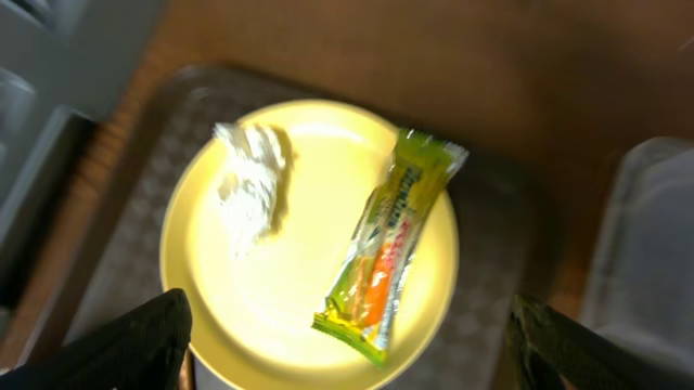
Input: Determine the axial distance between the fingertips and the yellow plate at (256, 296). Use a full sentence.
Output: The forward distance from the fingertips along the gripper's pointing direction to the yellow plate at (256, 296) is 11.1 cm.
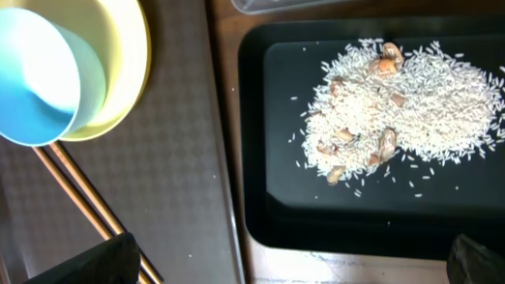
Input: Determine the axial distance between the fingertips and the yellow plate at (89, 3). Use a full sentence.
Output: The forward distance from the fingertips along the gripper's pointing direction to the yellow plate at (89, 3) is 25.6 cm.
